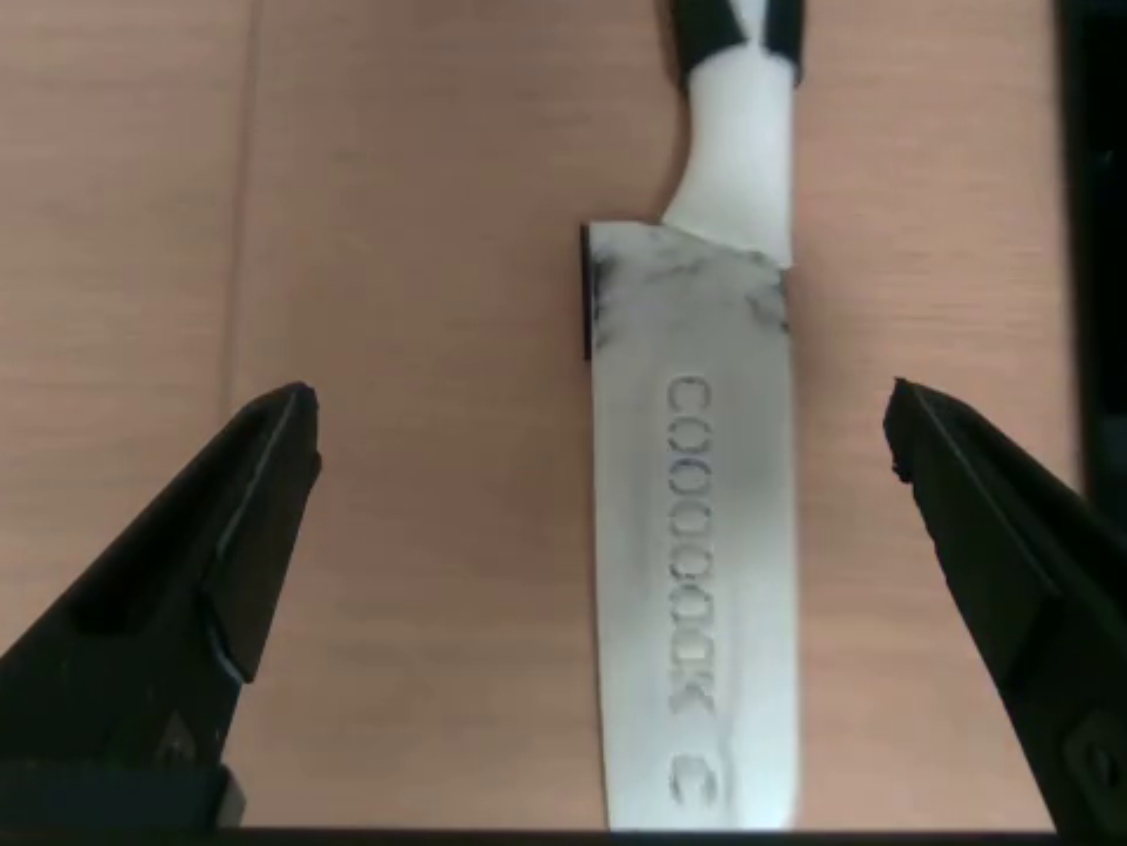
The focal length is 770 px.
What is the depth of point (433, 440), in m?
0.19
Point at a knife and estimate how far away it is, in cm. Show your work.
Position in the image: (686, 318)
Edge pixels: (595, 413), (793, 415)
Apparent size = √((793 - 595)² + (415 - 413)²) = 198 px
Physical size ≈ 4.7 cm
Distance from the camera = focal length × physical size / apparent size = 770 × 4.7 / 198 = 18.3 cm
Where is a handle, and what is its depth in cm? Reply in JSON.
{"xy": [738, 36], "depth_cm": 18.4}
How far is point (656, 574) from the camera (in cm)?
17.1
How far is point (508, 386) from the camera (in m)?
0.19
